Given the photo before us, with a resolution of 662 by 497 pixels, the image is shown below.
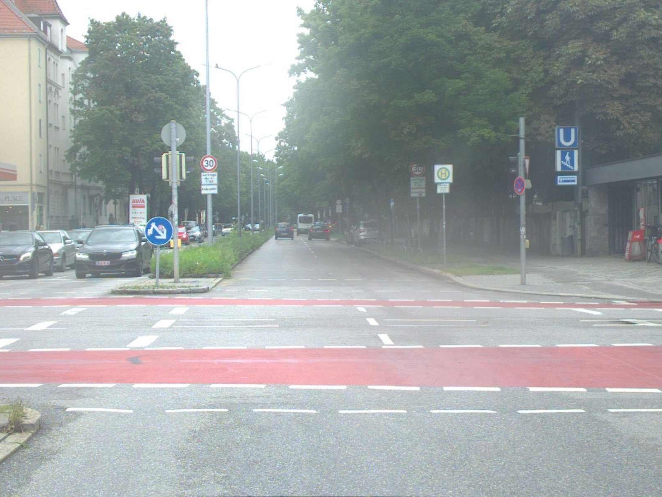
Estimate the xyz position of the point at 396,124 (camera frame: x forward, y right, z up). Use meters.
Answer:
(49.15, 2.28, 4.28)

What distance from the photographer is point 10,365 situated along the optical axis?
15122mm

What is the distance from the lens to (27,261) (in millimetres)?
40690

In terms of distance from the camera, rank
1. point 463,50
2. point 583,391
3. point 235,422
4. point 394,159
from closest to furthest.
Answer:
1. point 235,422
2. point 583,391
3. point 463,50
4. point 394,159

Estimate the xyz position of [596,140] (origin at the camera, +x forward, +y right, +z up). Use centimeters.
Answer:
(4855, 906, 366)

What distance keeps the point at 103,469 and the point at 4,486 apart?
724mm

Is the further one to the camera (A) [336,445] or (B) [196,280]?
(B) [196,280]

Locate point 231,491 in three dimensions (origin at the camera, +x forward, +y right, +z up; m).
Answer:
(7.99, -0.56, -1.36)

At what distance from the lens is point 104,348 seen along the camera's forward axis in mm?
16960

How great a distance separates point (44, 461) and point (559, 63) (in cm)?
4209

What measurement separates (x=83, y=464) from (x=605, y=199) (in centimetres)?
4068

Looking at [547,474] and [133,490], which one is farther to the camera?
[547,474]

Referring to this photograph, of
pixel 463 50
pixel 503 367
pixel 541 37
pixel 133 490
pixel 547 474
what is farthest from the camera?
pixel 541 37

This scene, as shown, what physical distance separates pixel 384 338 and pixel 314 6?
189 feet

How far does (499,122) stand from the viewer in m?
47.0

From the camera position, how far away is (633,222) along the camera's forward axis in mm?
47934

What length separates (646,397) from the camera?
40.6ft

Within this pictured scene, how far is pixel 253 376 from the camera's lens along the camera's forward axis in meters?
14.0

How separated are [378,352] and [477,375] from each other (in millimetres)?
2648

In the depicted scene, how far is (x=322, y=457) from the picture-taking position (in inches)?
360

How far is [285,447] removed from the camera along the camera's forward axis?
958cm

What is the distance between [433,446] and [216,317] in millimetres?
12628

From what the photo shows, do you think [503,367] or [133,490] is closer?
[133,490]
